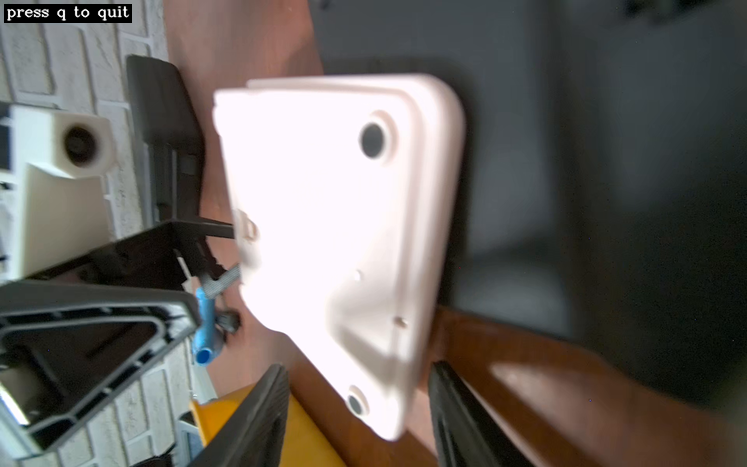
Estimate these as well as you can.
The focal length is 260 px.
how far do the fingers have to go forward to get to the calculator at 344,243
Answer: 1.8 centimeters.
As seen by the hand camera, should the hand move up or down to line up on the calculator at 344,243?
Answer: Up.
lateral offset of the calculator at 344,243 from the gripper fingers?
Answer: Left by 0.6 centimeters.
